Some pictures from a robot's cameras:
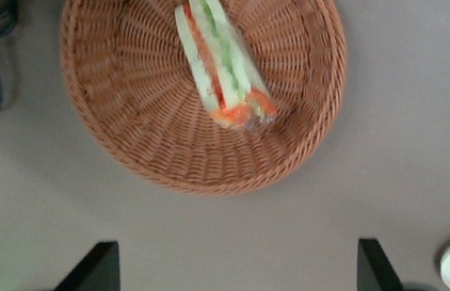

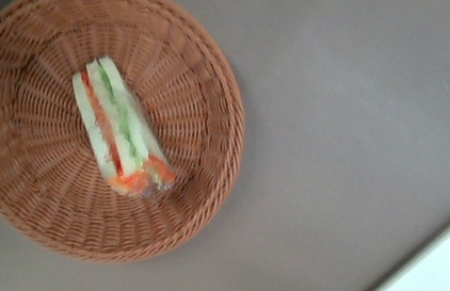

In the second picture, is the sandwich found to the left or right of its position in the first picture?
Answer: left
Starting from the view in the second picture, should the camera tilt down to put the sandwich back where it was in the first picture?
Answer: yes
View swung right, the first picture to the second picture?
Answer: yes
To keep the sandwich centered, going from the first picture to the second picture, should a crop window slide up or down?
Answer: down
